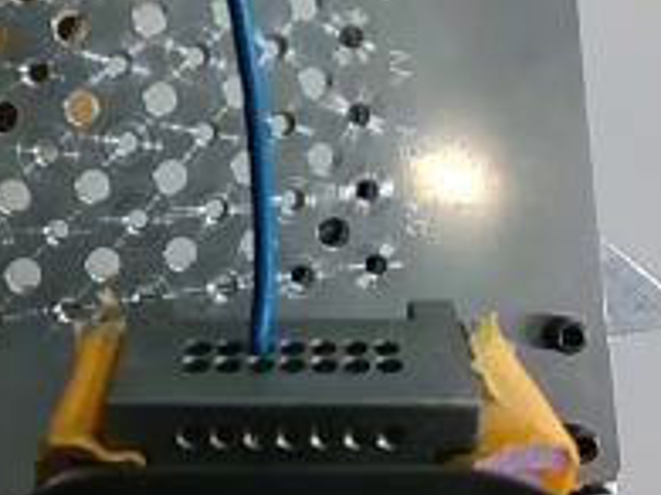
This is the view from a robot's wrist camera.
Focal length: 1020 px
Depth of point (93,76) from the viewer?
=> 25.1 cm.
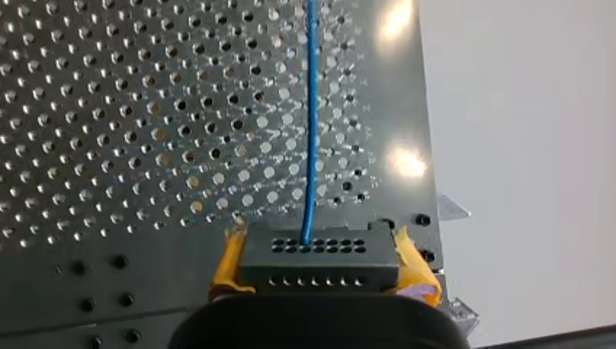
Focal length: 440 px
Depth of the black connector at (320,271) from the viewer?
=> 10.9 cm.
